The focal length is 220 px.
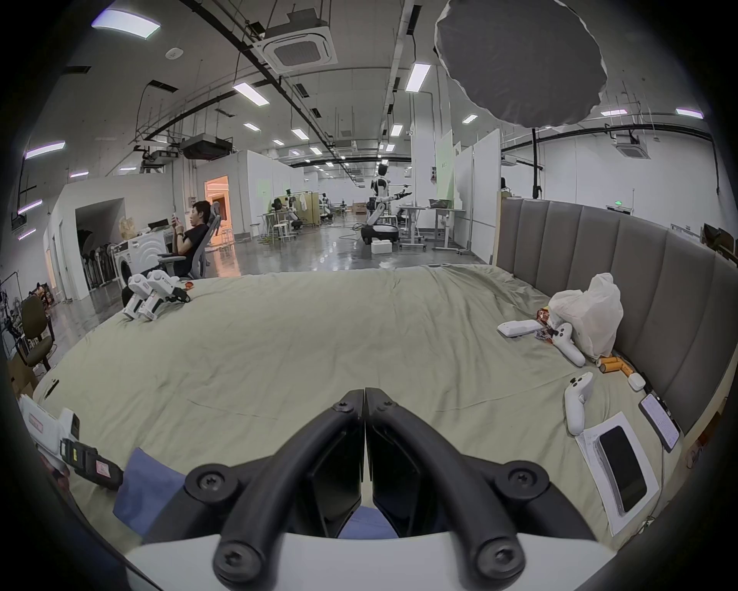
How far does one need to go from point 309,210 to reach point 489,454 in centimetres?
713.0

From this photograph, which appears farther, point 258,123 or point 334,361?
point 258,123

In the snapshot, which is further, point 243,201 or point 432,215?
point 243,201

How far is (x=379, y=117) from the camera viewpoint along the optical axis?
548.7 centimetres

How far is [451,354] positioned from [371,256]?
2.965 metres

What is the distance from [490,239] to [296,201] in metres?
5.861

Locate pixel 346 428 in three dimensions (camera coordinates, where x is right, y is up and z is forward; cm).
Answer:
(-0.9, -4.9, 7.2)

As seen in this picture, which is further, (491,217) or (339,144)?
(339,144)

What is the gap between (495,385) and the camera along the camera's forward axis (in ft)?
1.091

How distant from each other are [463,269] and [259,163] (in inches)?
281.49

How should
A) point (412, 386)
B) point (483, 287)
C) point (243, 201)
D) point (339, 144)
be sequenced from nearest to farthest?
point (412, 386), point (483, 287), point (243, 201), point (339, 144)

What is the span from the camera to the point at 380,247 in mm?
3329

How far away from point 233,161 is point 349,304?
7.238m

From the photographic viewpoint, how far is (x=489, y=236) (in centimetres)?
242.5

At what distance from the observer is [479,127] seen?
4859mm

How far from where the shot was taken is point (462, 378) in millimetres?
358

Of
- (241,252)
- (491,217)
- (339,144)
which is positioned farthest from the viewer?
(339,144)

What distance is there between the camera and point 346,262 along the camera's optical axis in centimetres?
306.3

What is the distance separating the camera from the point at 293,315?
23.65 inches

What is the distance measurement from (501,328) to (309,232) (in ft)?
19.433

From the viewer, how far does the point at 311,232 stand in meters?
5.738

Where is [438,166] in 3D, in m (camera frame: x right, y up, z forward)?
(1.372, 2.588, 3.719)

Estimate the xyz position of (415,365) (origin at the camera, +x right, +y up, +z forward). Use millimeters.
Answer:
(88, -134, 401)
